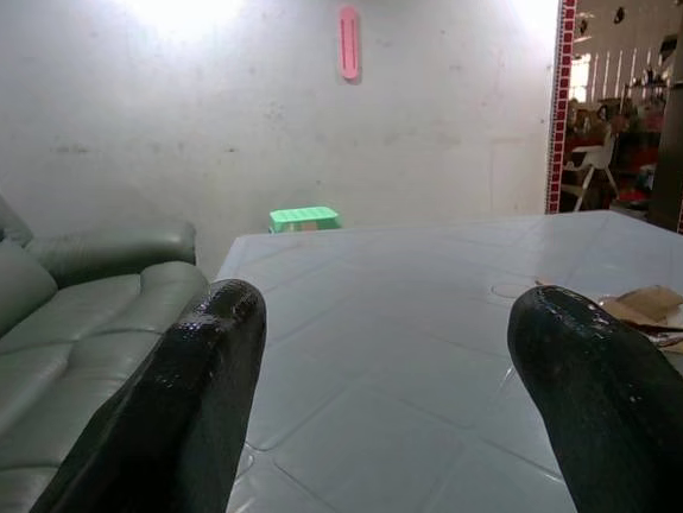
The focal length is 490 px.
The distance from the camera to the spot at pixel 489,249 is 0.798 metres.
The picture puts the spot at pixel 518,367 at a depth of 0.103 metres.
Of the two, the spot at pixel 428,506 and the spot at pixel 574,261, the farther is the spot at pixel 574,261.
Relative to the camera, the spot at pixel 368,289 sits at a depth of 0.624 metres.
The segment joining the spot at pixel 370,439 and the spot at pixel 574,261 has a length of 0.527 metres.
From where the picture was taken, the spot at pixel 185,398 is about 0.064 metres away.
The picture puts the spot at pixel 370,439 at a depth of 0.320 metres.
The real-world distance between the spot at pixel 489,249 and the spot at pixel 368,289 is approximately 0.280 metres.
